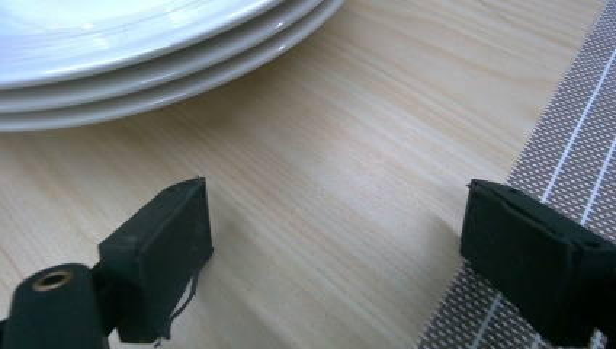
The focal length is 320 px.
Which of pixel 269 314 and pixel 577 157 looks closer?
pixel 269 314

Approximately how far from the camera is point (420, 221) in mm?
104

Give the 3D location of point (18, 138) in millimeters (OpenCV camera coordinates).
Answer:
(-113, -14, 122)

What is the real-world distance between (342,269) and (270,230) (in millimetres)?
26

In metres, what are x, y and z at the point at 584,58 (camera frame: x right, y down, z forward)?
(0.124, -0.051, 0.140)

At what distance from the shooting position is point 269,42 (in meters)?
0.092

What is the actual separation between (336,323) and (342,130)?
2.69 inches

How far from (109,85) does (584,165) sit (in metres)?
0.155

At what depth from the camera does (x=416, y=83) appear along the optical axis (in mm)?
134

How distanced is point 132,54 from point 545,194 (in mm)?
132

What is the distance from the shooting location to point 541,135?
0.394 ft

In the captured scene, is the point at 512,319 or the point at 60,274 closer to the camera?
the point at 60,274

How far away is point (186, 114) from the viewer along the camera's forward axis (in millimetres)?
127

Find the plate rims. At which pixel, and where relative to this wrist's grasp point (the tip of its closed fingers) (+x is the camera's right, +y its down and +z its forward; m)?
[147, 50], offset (-0.046, -0.035, -0.040)

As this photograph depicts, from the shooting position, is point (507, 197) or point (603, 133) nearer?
point (507, 197)

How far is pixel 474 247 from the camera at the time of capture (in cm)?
8.6

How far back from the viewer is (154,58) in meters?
0.079

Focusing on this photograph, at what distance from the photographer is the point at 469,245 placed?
0.297 ft
